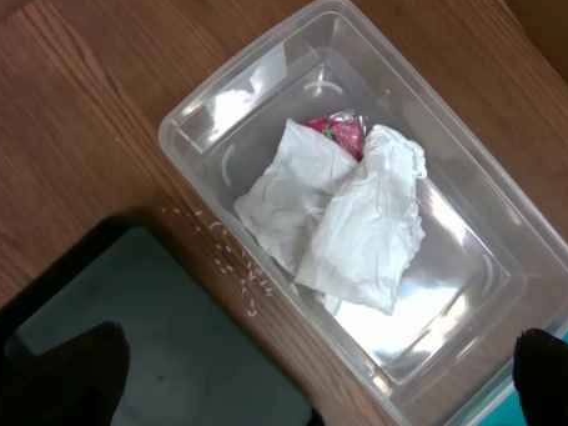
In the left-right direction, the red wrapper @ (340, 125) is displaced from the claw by 15 millimeters to the right.
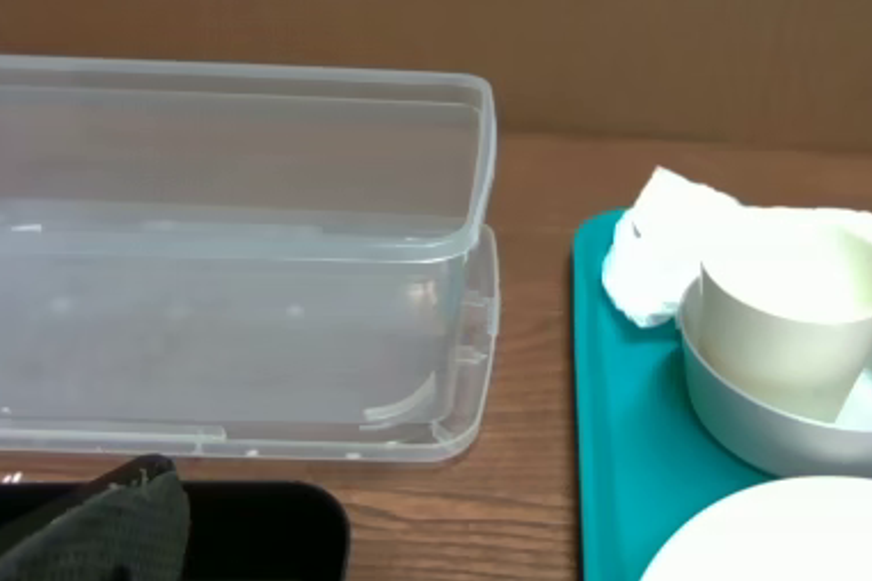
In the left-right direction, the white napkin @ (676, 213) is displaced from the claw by 78 millimeters to the right.
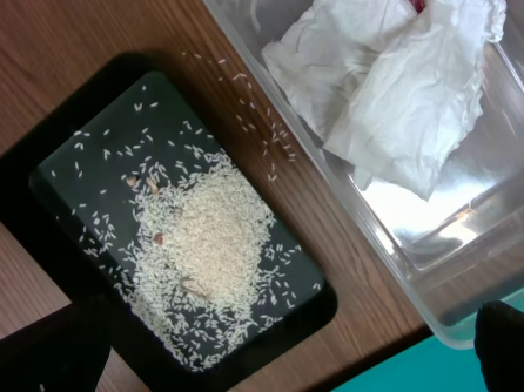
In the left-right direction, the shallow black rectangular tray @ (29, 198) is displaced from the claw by 241 millimeters to the left.
